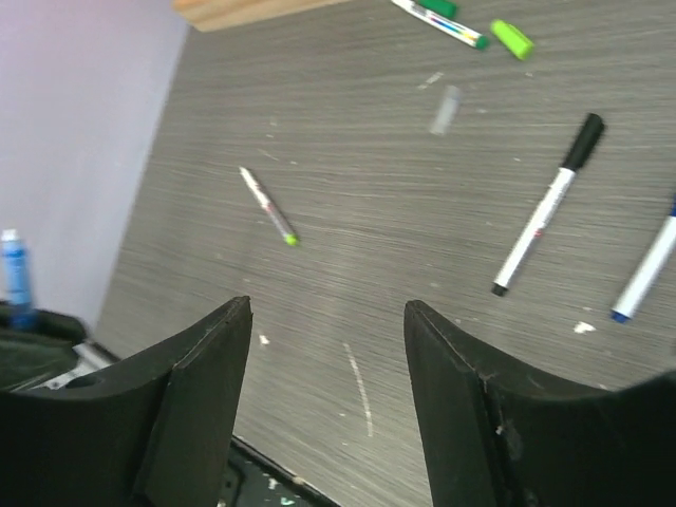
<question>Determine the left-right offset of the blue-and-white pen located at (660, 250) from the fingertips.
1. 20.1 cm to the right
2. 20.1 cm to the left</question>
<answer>1</answer>
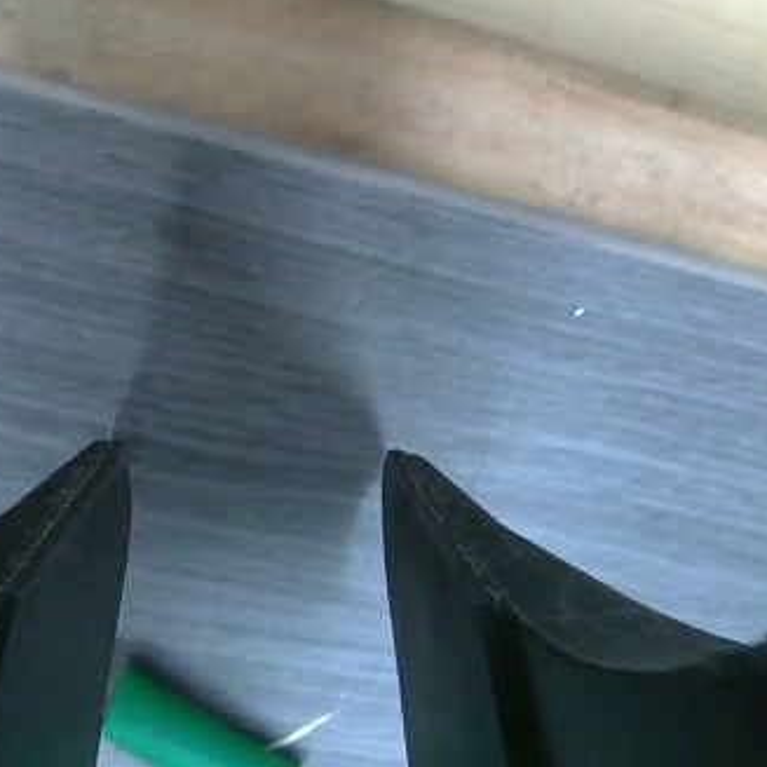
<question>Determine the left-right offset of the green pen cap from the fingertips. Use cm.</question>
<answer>1.6 cm to the left.</answer>
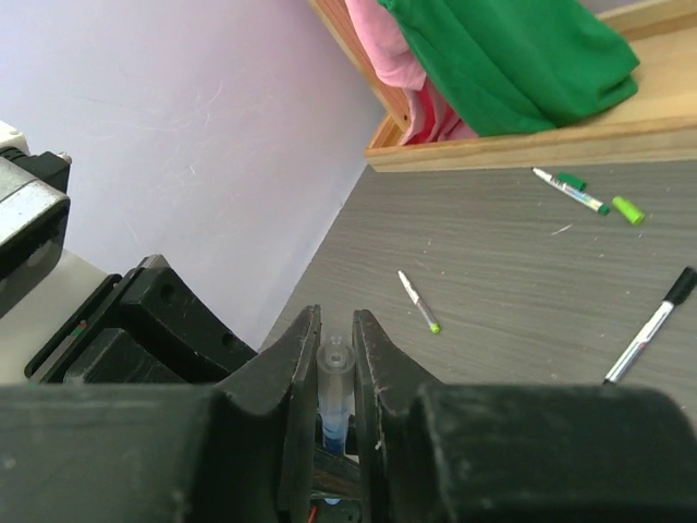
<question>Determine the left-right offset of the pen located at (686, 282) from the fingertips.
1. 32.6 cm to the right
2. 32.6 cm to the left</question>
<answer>1</answer>
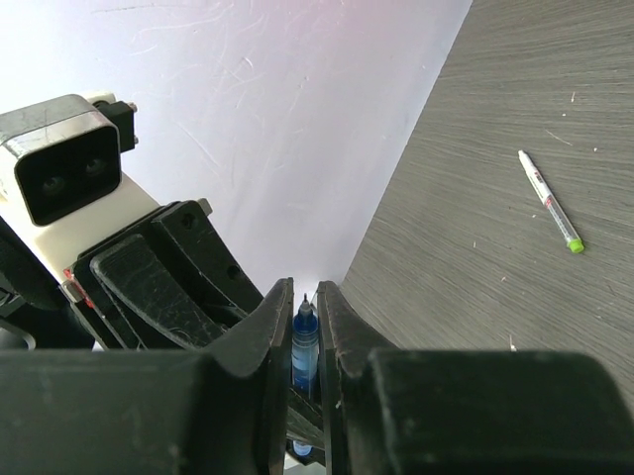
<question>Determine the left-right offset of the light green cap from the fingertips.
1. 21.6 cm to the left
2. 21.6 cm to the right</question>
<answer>2</answer>
